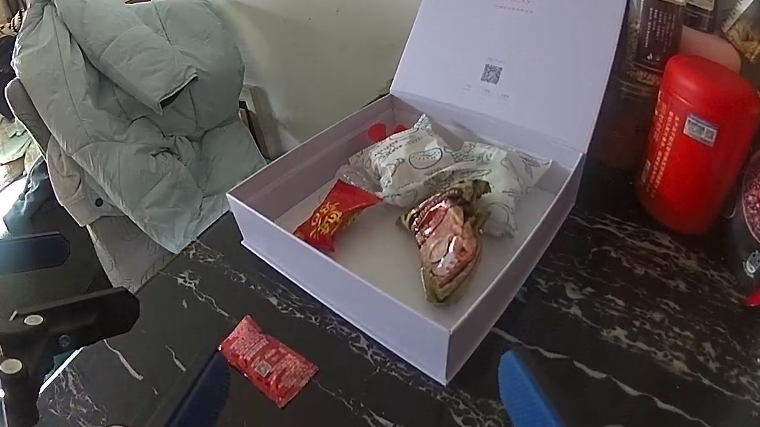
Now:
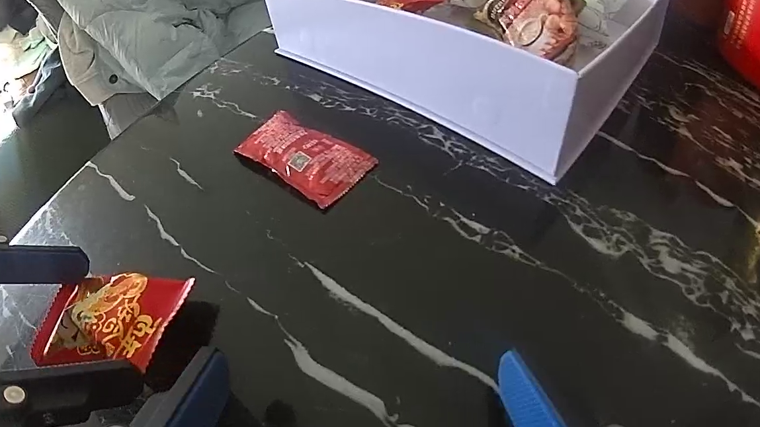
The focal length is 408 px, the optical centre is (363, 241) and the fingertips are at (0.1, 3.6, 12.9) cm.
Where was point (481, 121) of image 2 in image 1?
[393, 338]
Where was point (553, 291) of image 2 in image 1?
out of view
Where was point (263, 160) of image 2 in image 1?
[237, 365]
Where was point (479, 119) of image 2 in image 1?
[391, 337]
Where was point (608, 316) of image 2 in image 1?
out of view
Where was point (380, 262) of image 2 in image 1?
out of view
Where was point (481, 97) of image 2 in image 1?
[389, 326]
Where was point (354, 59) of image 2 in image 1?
[301, 274]
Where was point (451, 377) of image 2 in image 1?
out of view
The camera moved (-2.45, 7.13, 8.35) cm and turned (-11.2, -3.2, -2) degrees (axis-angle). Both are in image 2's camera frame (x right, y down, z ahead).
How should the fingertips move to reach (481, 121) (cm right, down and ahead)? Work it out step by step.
In image 1: (393, 338)
Lens distortion: too large to triangulate
Depth ≈ 18.6 cm
Right of the camera ≈ 5.7 cm
Down from the camera ≈ -5.8 cm
Offset = (right, down, depth) − fingertips = (5.7, -5.8, 18.6) − (0.1, 3.6, 12.9) = (5.6, -9.4, 5.7) cm
If I closed now, would that point be between the fingertips? no
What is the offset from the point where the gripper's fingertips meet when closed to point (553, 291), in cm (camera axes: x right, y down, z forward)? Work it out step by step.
In image 1: out of view, so can't triangulate
Depth ≈ 14.5 cm
Right of the camera ≈ 7.4 cm
Down from the camera ≈ 2.0 cm
Offset = (right, down, depth) − fingertips = (7.4, 2.0, 14.5) − (0.1, 3.6, 12.9) = (7.3, -1.6, 1.6) cm
If I closed now, would that point be between the fingertips? no
